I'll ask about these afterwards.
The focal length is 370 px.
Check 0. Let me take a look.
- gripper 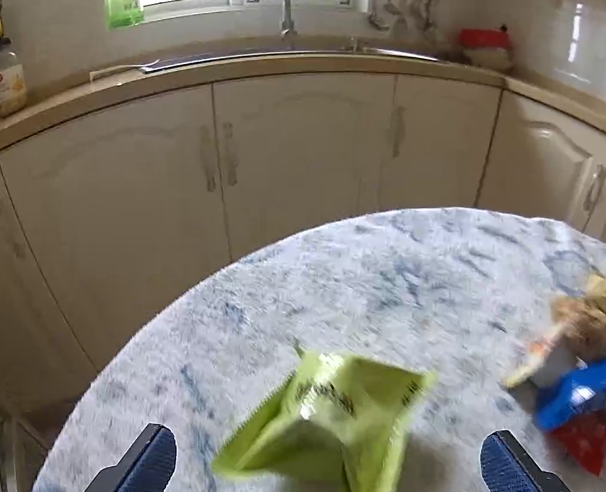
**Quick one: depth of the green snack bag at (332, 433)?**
About 4.2 in from the camera.

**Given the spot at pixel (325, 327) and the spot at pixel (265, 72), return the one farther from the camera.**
The spot at pixel (265, 72).

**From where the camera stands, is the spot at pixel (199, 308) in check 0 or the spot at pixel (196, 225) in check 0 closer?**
It's the spot at pixel (199, 308) in check 0.

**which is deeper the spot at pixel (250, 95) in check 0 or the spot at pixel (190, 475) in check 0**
The spot at pixel (250, 95) in check 0, I'd say.

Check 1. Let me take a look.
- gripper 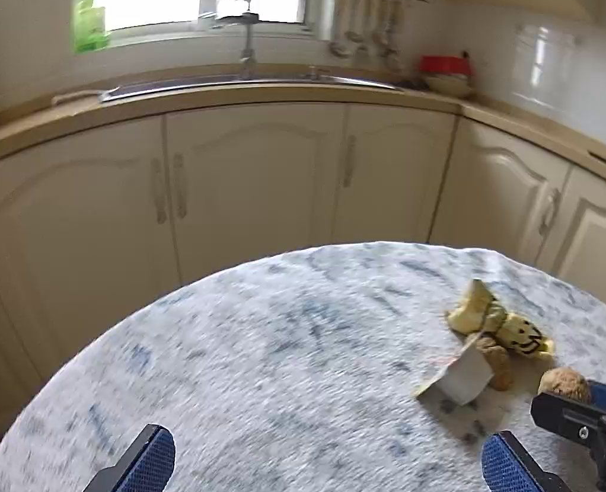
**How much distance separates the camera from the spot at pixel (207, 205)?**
It's about 32.5 in away.

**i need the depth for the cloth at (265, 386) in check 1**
Depth: 7.9 in.

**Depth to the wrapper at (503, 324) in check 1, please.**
8.6 in, roughly.

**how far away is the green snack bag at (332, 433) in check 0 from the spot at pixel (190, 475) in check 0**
Straight line: 2.6 in.

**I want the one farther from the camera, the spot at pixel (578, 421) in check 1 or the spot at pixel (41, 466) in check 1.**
That's the spot at pixel (41, 466) in check 1.

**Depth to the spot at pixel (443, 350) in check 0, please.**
It's 7.1 in away.

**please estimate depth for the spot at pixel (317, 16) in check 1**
I'd estimate 53.7 in.

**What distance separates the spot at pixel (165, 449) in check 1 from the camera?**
It's about 3.9 in away.

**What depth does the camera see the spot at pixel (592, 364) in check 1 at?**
8.7 in from the camera.

